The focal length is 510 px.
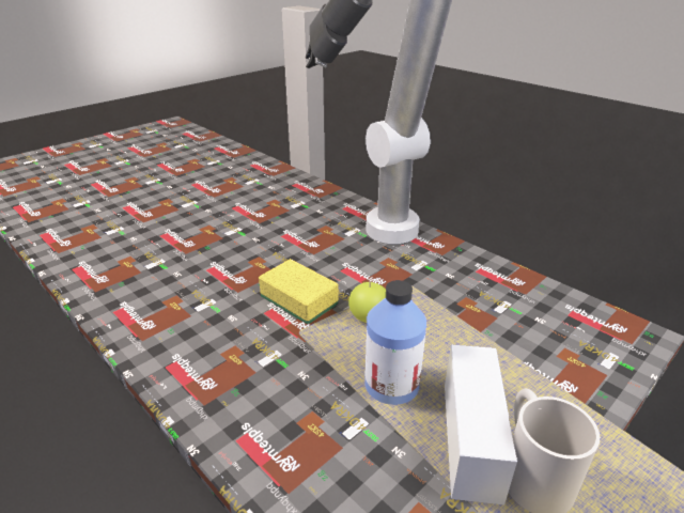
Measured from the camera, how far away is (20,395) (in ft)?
5.470

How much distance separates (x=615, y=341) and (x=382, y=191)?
441mm

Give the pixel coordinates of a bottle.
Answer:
[394,346]

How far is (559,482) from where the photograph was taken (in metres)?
0.477

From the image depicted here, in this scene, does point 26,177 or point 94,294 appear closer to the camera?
point 94,294

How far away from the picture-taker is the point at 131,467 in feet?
4.742

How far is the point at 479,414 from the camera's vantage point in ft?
1.720

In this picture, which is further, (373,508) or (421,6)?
(421,6)

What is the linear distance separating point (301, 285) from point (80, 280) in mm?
383

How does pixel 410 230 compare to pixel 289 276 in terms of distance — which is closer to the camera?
pixel 289 276

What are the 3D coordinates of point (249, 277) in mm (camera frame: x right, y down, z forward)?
(-155, 35, 858)

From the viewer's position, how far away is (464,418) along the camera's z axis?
0.520m

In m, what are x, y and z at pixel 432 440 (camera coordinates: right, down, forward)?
(0.103, 0.210, 0.582)

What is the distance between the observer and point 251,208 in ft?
3.504

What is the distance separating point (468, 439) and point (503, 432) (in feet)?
0.124

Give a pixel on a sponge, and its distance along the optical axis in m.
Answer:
(299, 291), 0.760 m

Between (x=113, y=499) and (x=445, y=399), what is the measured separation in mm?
1140

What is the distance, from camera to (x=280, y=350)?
0.710 meters

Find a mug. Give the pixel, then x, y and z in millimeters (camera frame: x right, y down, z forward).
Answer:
[543, 468], at (187, 197, 475)

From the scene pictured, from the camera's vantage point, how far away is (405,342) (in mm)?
573

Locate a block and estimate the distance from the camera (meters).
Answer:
(478,426), 0.511 meters
